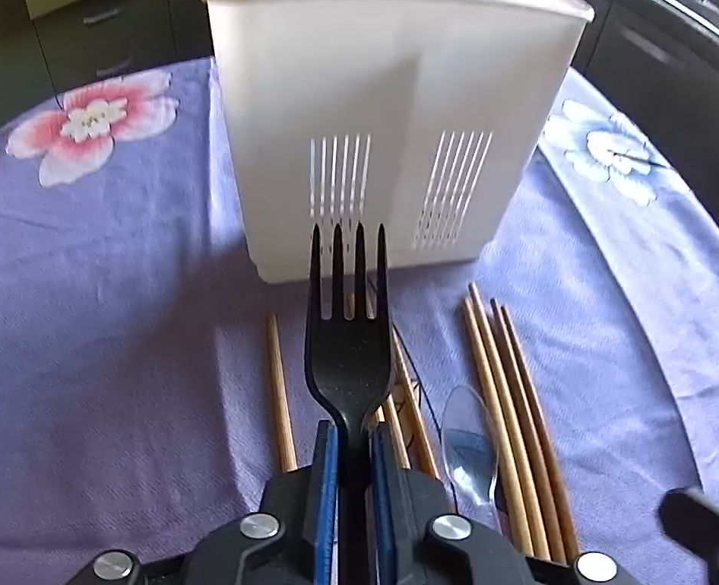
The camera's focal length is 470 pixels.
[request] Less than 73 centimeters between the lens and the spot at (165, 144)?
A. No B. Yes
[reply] B
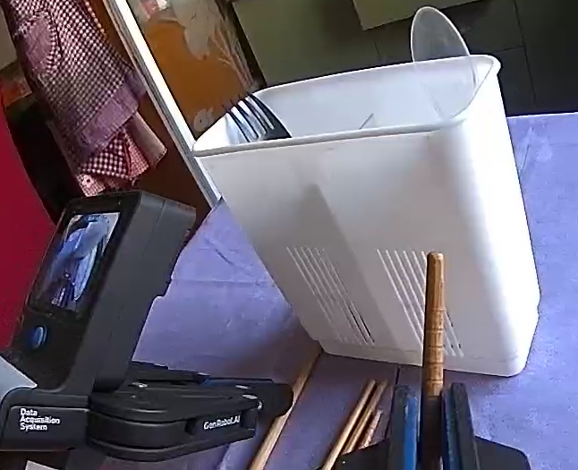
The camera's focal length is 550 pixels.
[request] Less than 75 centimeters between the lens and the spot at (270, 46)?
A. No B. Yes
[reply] A
